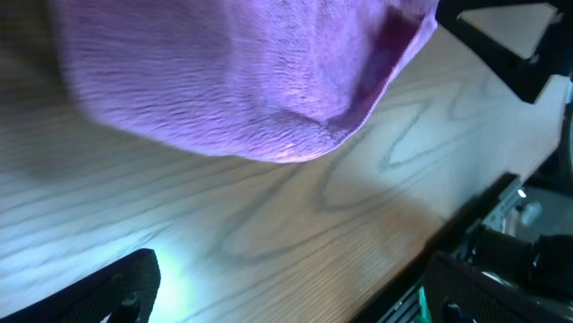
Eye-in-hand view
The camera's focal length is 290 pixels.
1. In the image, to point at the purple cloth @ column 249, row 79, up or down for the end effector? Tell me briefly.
Up from the camera's view.
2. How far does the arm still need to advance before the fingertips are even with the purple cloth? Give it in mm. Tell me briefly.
Something like 120 mm.
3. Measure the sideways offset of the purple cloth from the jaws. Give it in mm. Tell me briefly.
My estimate is 25 mm left.
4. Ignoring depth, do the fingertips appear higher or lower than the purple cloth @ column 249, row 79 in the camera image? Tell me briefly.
The fingertips are lower in the camera image.
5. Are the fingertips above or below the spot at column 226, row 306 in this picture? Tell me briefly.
In the picture, the fingertips are above the spot at column 226, row 306.
